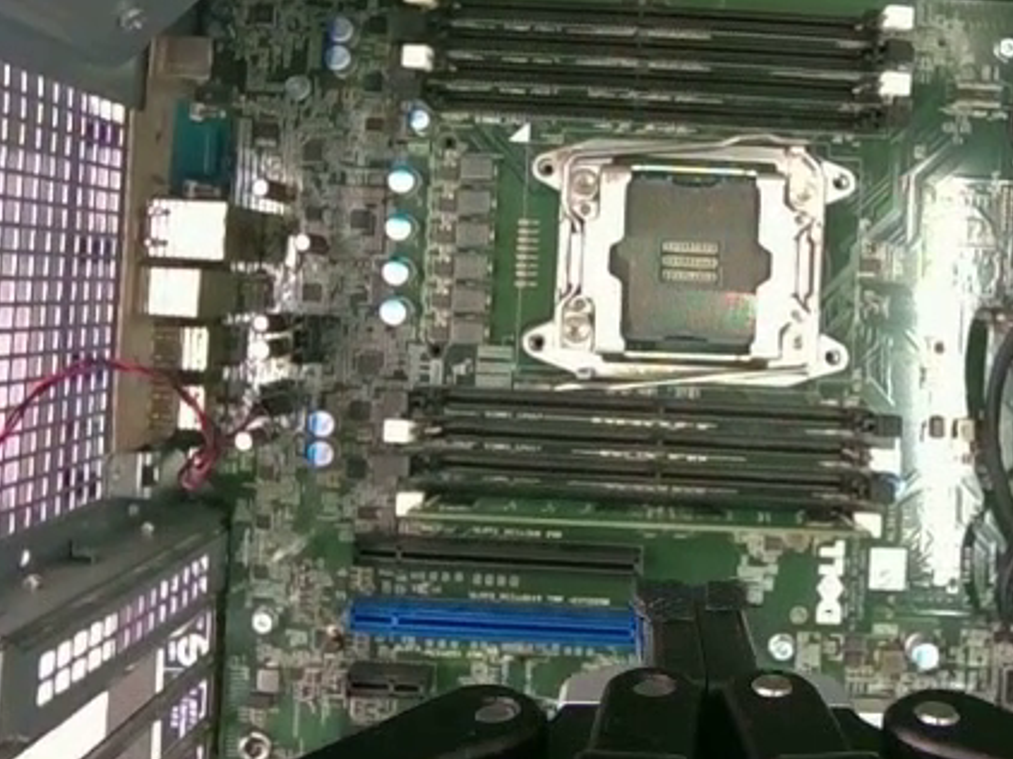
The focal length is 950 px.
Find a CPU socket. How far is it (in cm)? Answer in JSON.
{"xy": [687, 241], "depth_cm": 30.1}
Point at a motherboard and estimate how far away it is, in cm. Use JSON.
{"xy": [582, 287], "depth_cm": 29.9}
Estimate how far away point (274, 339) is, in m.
0.296
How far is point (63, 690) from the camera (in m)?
0.214
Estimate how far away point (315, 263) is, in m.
0.303
